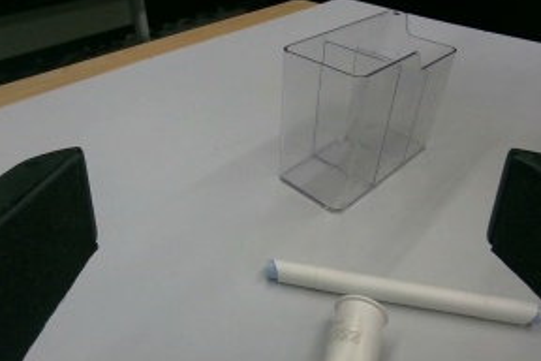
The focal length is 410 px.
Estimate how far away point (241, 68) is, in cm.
48.1
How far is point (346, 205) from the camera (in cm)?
28.7
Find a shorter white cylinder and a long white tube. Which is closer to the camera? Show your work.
Shorter white cylinder: pixel (352, 345), depth ≈ 18.4 cm
Long white tube: pixel (401, 290), depth ≈ 22.5 cm
Depths: 18.4 < 22.5
Closer: shorter white cylinder
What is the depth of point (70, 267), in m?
0.081
